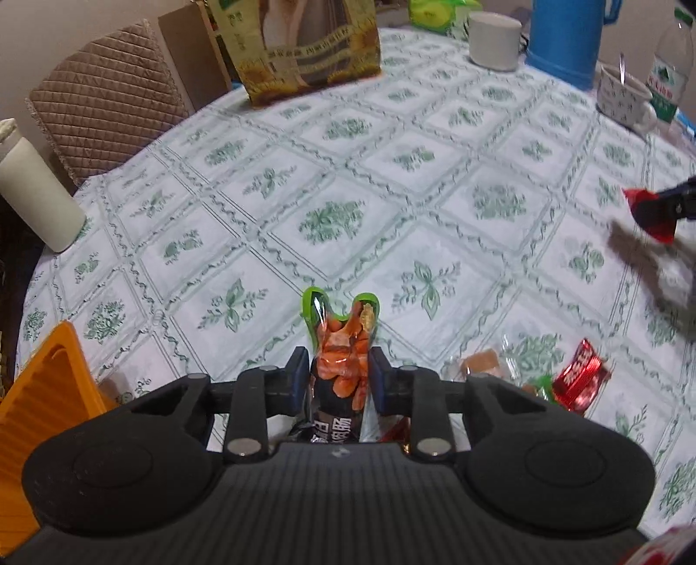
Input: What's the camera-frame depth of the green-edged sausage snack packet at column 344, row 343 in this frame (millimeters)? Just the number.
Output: 153
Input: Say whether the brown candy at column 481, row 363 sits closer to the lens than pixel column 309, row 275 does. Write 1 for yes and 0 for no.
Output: 1
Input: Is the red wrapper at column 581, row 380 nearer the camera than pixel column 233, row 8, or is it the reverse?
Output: red wrapper at column 581, row 380
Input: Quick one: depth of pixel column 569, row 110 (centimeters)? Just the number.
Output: 30.8
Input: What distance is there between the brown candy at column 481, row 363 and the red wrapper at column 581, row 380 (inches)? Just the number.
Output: 2.6
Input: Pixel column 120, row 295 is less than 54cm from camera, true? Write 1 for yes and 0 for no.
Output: 1
